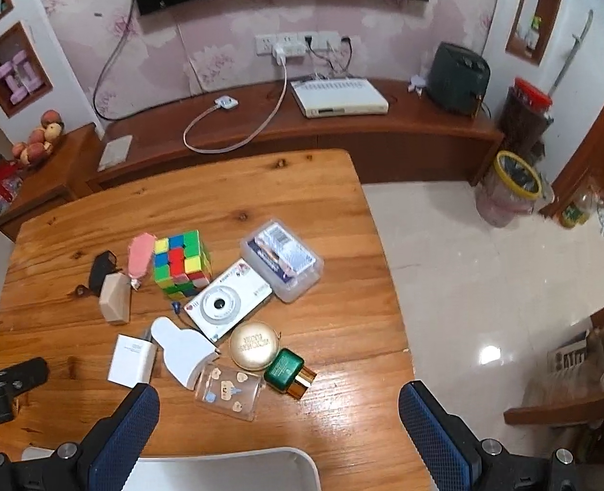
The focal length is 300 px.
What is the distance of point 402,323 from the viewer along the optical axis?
31.3 centimetres

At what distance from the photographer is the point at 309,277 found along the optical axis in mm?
312

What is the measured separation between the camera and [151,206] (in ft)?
1.32

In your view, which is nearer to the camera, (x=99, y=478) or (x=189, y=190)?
(x=99, y=478)

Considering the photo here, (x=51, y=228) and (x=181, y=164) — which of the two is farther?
(x=181, y=164)

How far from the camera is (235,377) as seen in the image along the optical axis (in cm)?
25.4

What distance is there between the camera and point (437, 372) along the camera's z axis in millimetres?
872

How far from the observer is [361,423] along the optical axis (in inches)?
10.00

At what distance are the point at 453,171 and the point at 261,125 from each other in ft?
2.94

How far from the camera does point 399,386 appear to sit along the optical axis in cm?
27.4

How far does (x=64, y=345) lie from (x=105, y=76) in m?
1.13

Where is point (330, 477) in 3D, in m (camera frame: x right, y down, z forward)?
(0.032, 0.220, 0.223)

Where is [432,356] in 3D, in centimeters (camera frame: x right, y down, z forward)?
(45.5, 35.9, 90.2)

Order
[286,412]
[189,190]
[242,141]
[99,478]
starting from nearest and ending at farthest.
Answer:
[99,478] → [286,412] → [189,190] → [242,141]

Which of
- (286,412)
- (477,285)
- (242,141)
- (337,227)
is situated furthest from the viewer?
(477,285)

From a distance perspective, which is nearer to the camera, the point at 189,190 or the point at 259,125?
the point at 189,190

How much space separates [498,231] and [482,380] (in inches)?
27.47

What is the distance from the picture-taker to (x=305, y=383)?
9.82 inches

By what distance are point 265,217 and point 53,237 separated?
14.73 inches

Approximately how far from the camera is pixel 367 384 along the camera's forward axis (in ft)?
0.90

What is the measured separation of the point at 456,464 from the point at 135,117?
55.85 inches

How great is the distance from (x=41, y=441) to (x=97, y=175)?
0.93 metres

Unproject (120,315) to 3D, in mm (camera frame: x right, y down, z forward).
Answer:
(-208, 73, 289)
